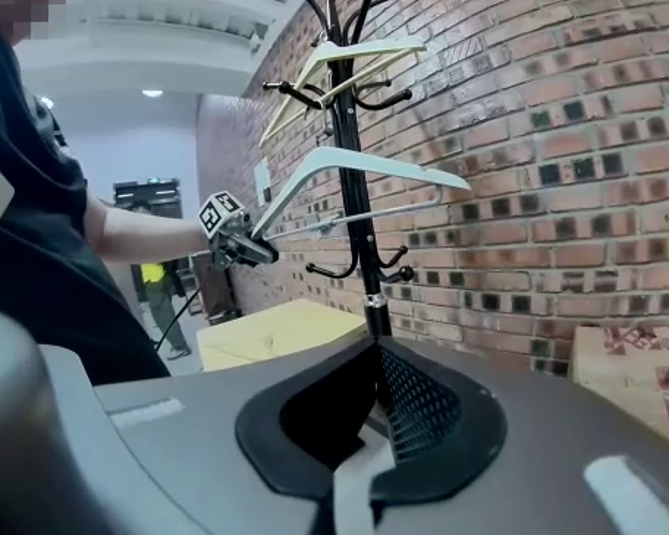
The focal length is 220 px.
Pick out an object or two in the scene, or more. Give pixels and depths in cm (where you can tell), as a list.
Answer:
- pole (361, 229): 40.2 cm
- white hanger (351, 159)
- wooden hanger (341, 66)

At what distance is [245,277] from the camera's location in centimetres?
246.0

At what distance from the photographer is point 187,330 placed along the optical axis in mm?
3176

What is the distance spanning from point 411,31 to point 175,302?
4.919m

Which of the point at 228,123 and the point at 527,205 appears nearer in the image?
the point at 527,205

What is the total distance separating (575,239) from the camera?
294mm

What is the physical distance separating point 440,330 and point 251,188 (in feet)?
5.654

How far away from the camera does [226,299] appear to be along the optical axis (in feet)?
10.346

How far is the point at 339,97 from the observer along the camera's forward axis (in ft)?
1.124

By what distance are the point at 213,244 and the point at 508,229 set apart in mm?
665

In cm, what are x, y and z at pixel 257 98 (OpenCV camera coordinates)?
(-64.8, -125.3, 139.6)

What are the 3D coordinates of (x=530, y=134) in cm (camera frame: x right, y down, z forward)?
(41.4, -27.7, 30.3)

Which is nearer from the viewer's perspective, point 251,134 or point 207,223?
point 207,223

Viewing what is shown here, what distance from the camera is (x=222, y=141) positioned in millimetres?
2463

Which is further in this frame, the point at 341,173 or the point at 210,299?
the point at 210,299

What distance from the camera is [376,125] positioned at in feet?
2.069

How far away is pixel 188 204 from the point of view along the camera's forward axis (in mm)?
5020

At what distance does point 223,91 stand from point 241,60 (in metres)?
0.355
